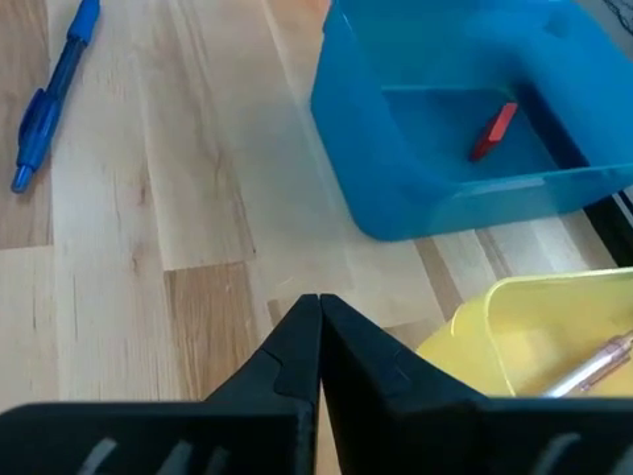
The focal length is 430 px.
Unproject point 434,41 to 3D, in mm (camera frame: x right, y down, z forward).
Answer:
(72, -121, 271)

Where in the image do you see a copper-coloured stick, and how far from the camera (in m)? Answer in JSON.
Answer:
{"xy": [594, 366], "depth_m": 0.231}

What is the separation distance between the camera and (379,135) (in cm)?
19.0

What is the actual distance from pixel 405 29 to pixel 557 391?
21.1cm

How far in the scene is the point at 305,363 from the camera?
69mm

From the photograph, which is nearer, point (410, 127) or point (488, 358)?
point (488, 358)

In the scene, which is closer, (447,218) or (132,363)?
(132,363)

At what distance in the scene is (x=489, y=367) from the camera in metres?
0.146

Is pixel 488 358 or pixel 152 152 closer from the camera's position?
pixel 488 358

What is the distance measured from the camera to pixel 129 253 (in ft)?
0.606

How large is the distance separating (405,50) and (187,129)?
0.469ft

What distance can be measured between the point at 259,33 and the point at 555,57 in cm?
20.4

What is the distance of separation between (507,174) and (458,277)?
0.094m

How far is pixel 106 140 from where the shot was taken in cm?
20.6

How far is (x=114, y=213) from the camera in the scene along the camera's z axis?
0.191m

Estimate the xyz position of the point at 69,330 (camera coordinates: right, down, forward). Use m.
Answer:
(-0.099, 0.037, 0.162)

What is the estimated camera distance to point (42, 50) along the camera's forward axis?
0.218 meters

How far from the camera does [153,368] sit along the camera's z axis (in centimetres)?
16.7
